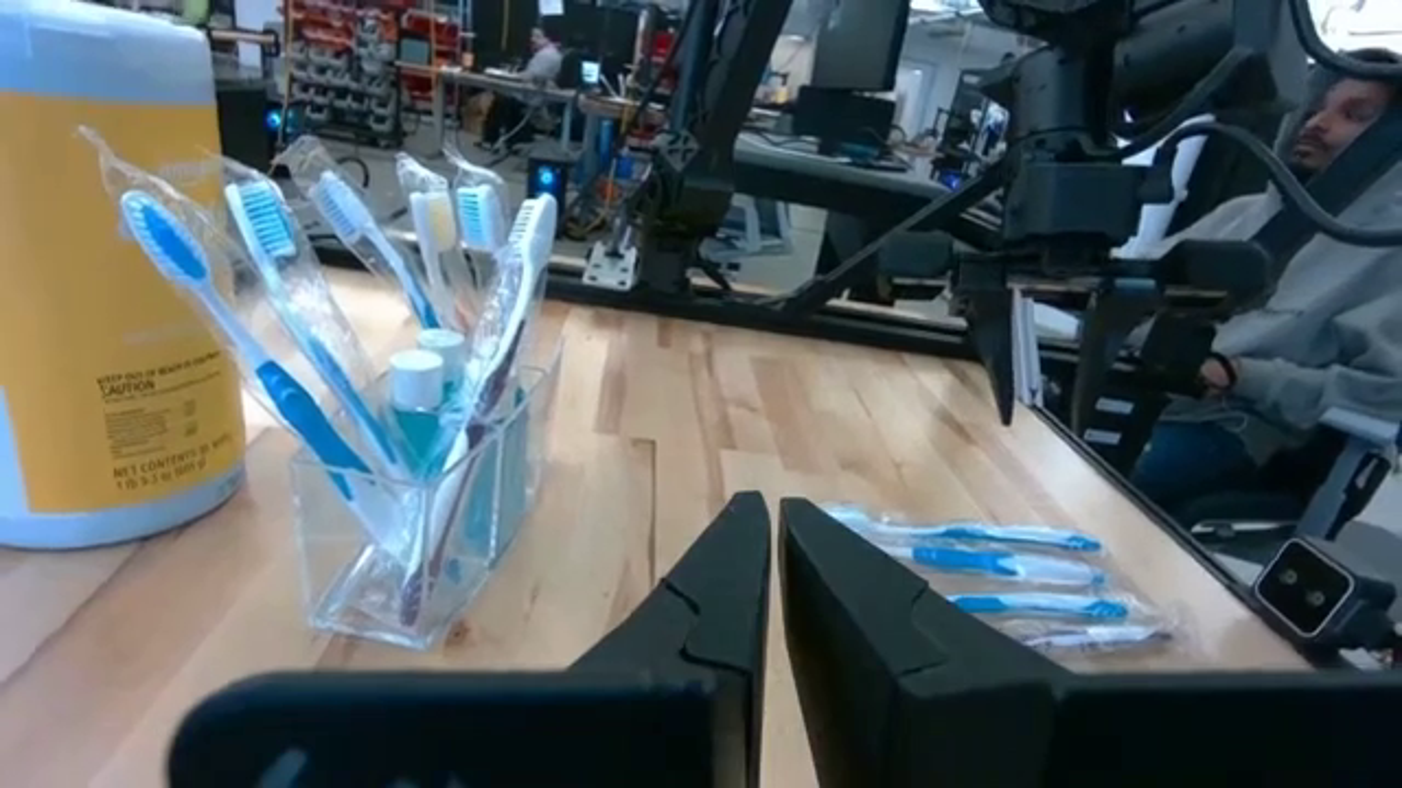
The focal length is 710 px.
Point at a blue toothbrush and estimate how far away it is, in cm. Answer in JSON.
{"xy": [163, 237], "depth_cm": 22.3}
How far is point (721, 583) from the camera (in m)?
0.08
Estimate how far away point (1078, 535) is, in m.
0.49
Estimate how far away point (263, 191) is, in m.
0.30
